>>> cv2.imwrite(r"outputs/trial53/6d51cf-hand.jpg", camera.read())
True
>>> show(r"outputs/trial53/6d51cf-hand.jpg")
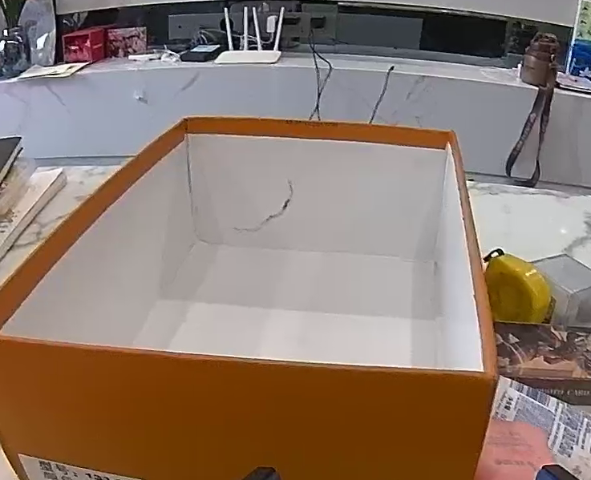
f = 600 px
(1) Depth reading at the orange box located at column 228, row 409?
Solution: Approx. 21.2cm.
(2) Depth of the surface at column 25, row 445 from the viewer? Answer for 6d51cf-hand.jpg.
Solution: Approx. 24.4cm.
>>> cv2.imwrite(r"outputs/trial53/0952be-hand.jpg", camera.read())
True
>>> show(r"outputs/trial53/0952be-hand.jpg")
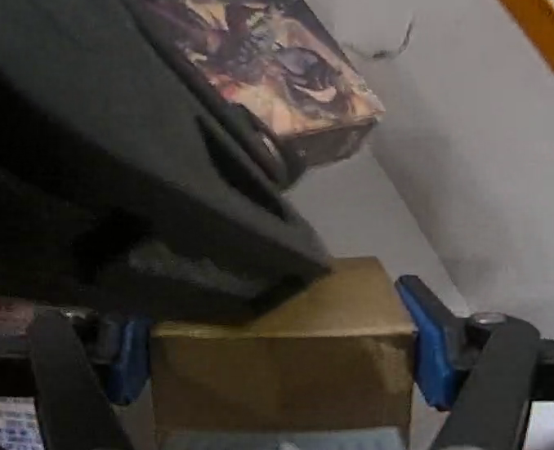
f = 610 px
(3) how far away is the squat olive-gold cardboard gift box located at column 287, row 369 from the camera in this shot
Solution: Approx. 11.4cm.
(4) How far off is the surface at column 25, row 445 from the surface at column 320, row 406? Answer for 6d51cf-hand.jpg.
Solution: Approx. 14.4cm.
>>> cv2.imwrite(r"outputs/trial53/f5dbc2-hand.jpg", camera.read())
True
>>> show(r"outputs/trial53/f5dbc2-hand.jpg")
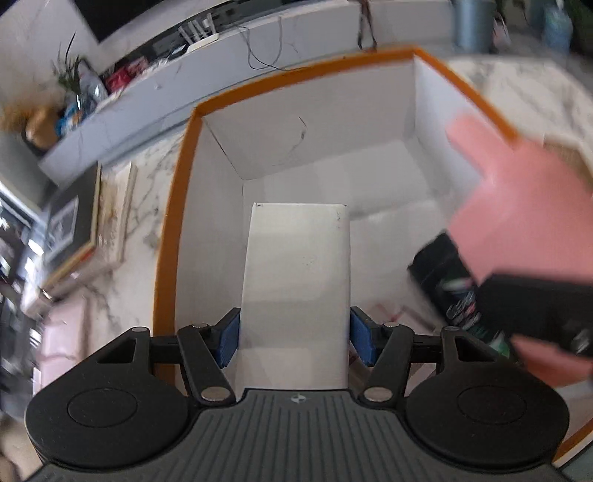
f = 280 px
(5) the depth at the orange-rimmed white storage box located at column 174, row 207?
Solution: Approx. 16.3cm.
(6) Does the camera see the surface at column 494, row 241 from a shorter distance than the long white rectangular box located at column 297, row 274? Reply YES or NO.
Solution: YES.
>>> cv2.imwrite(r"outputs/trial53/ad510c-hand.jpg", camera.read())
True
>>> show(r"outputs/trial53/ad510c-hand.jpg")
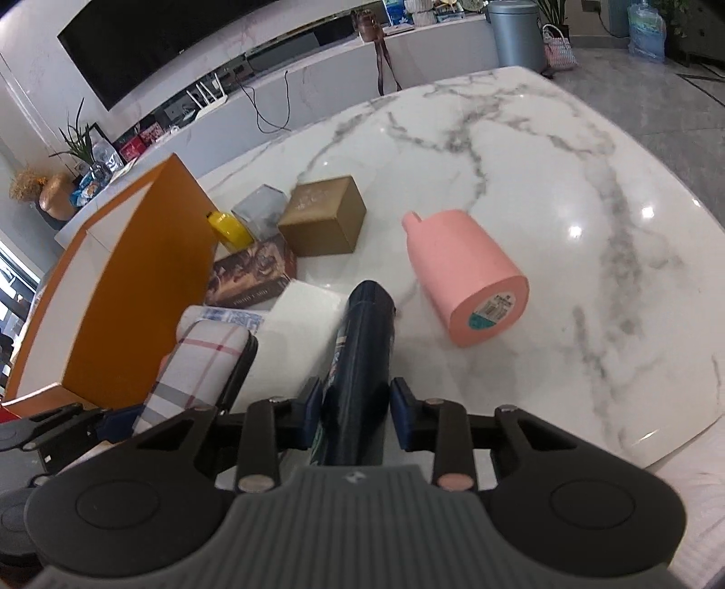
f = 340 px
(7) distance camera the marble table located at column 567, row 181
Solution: Approx. 25.8cm.
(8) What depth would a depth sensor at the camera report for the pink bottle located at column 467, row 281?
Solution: Approx. 17.4cm.
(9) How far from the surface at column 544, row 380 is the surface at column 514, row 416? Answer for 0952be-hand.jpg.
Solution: Approx. 2.3cm.
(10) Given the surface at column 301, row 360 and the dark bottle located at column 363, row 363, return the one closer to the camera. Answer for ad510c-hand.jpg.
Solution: The dark bottle located at column 363, row 363.
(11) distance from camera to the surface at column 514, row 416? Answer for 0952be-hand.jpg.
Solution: Approx. 7.0cm.
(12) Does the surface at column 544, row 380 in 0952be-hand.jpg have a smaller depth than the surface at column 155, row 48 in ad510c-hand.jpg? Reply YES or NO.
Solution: YES.
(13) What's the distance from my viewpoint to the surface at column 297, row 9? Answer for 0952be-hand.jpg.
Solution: Approx. 17.8cm.
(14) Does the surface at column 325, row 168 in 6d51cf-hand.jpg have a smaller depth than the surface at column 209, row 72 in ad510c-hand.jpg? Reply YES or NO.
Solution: YES.
